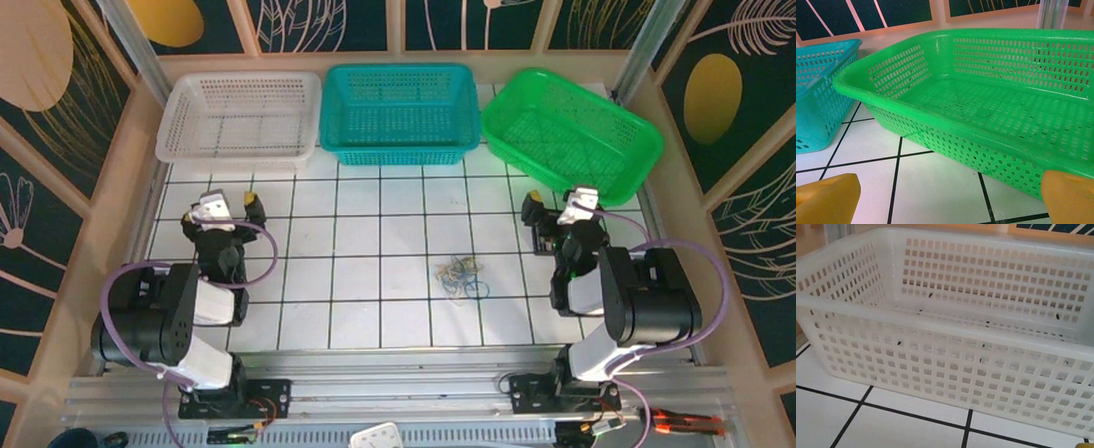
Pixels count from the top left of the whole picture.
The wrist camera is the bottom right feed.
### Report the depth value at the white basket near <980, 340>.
7.5 in from the camera.

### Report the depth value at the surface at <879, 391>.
11.2 in from the camera.

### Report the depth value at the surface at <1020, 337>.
7.4 in from the camera.

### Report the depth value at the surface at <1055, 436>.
10.2 in from the camera.

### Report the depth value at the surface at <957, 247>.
16.4 in from the camera.

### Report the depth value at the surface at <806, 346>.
13.2 in from the camera.

